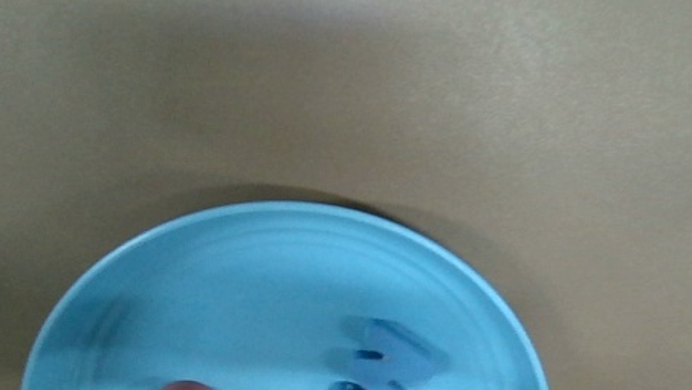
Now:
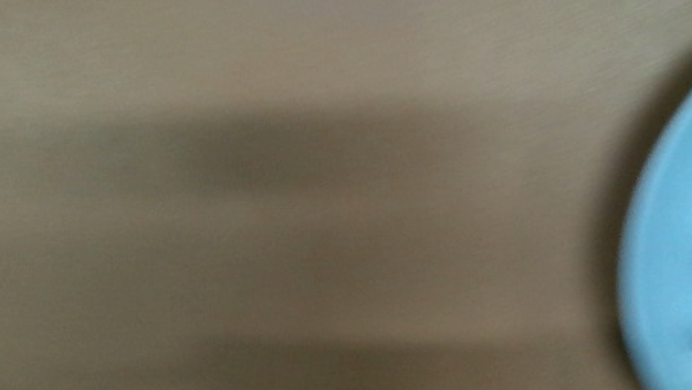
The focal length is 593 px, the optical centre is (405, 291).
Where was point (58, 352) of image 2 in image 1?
out of view
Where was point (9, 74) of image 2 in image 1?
out of view
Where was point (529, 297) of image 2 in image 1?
out of view
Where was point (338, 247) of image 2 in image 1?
out of view
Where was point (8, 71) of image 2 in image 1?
out of view
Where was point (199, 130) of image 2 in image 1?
out of view
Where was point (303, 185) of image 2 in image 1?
out of view
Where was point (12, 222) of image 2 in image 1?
out of view
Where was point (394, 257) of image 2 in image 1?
out of view
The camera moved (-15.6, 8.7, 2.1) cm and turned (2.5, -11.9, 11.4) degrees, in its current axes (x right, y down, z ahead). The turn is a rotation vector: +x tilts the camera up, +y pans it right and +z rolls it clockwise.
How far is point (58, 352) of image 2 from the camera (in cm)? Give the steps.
Match in image 1: out of view, so can't triangulate
Depth by eye ≈ 26.4 cm
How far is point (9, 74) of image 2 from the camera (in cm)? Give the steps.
Match in image 1: out of view, so can't triangulate
Depth by eye ≈ 22.9 cm
